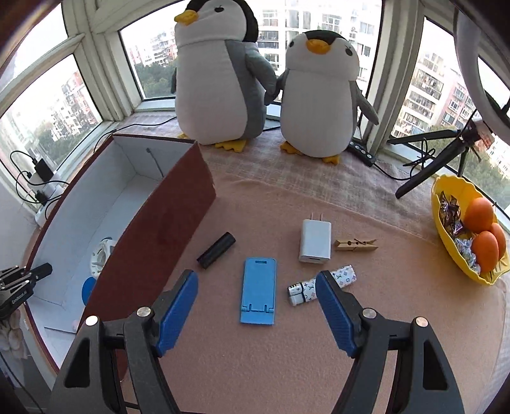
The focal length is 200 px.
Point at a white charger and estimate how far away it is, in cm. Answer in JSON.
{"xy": [315, 241], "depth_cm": 21.8}
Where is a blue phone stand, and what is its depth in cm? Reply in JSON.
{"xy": [258, 288], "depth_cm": 21.3}
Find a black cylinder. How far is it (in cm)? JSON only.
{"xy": [216, 250], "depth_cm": 22.8}
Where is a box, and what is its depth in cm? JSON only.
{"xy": [160, 229], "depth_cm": 18.6}
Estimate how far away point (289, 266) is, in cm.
22.8
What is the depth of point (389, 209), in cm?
26.0
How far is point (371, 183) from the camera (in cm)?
28.6
